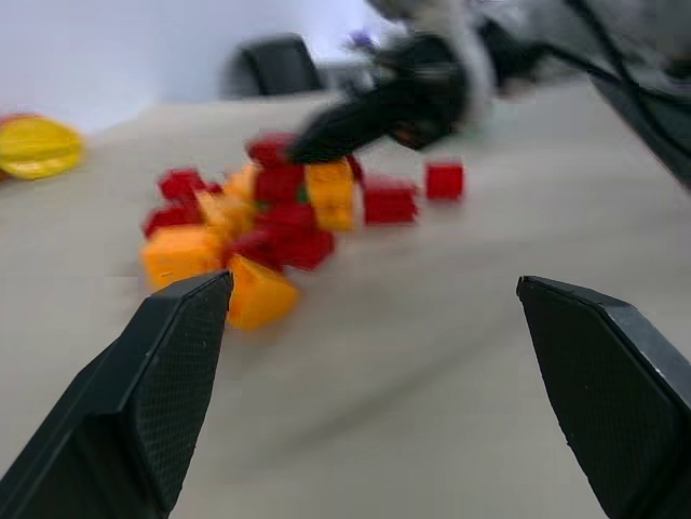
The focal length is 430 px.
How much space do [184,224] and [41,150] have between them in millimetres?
338

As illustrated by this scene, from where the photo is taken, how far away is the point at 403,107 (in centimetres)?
24.5

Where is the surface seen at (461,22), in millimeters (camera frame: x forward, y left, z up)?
(237, -65, 135)

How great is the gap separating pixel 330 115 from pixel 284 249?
87 mm

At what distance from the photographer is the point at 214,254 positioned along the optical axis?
0.257 meters

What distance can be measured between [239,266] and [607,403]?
0.204 meters

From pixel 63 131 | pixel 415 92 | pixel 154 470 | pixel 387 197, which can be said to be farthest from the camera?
pixel 63 131

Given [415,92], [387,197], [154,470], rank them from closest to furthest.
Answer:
1. [154,470]
2. [415,92]
3. [387,197]

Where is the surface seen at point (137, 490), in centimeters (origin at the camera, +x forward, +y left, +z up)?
(6.3, 3.1, -3.4)

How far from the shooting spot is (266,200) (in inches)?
11.70

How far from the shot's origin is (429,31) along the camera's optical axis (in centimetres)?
24.0

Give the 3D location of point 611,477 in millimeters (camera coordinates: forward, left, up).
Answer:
(67, -43, -35)

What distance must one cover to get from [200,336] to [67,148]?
0.581 metres

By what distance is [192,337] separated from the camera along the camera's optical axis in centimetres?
7.7

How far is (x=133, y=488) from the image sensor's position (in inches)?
2.44

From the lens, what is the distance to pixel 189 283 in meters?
0.088

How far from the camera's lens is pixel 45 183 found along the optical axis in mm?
533

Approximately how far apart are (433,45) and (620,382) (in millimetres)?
220

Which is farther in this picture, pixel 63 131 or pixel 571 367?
pixel 63 131

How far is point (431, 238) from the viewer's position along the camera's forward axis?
315 millimetres

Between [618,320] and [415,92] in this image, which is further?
[415,92]

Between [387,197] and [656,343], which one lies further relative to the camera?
[387,197]

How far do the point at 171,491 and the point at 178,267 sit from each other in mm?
206
